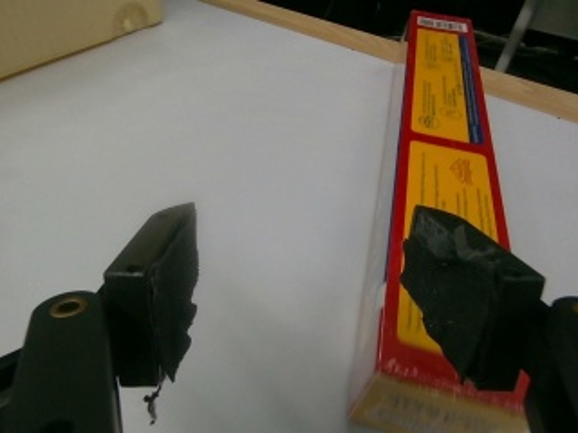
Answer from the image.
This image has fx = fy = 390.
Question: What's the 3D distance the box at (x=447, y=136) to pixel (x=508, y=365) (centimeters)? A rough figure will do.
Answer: 18

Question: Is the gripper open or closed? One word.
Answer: Open

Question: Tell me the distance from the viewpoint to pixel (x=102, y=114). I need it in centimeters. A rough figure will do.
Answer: 33

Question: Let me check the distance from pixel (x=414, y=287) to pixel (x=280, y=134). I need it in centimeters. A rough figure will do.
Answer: 24

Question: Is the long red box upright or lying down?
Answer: lying down

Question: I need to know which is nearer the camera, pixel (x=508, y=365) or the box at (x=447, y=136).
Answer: pixel (x=508, y=365)

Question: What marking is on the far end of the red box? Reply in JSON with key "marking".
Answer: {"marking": "barcode"}

